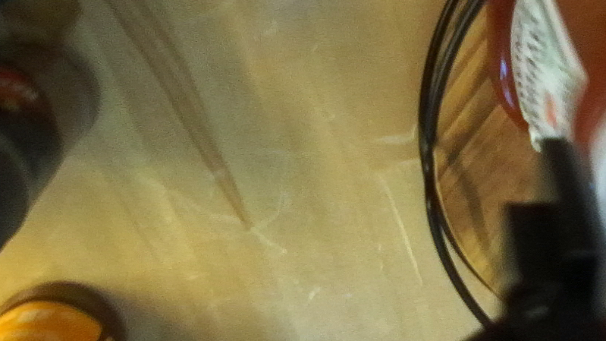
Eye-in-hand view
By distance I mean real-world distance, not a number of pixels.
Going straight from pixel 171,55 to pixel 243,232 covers 8.3 cm.
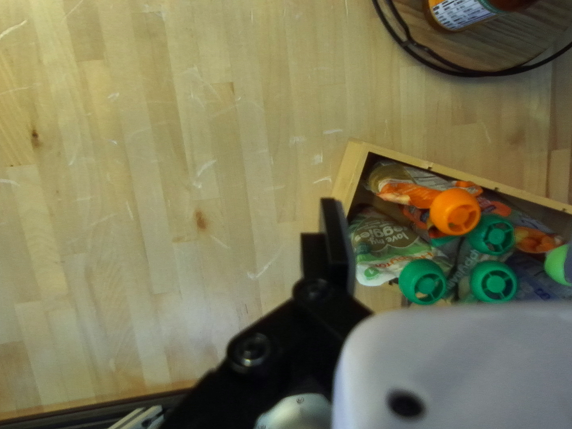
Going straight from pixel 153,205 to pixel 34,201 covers 11.3 cm.
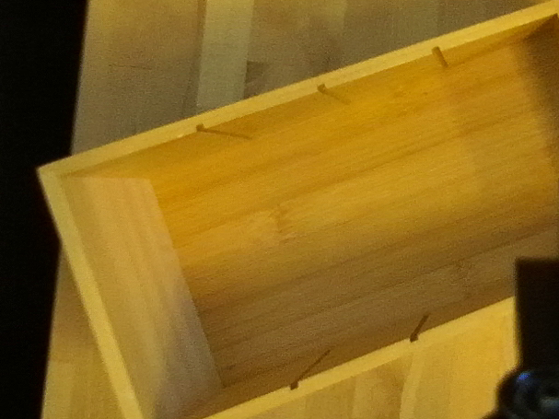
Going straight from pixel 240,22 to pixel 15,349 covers 38.2 cm.
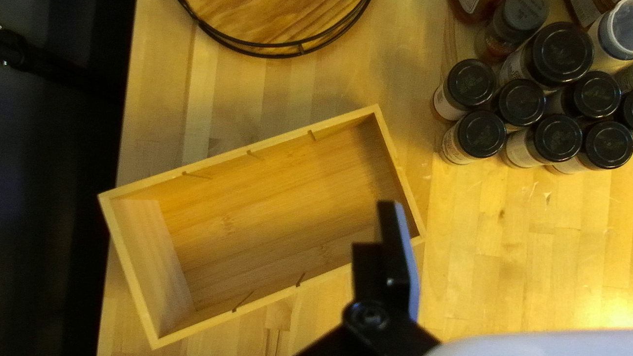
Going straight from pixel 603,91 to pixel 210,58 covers 40.9 cm.
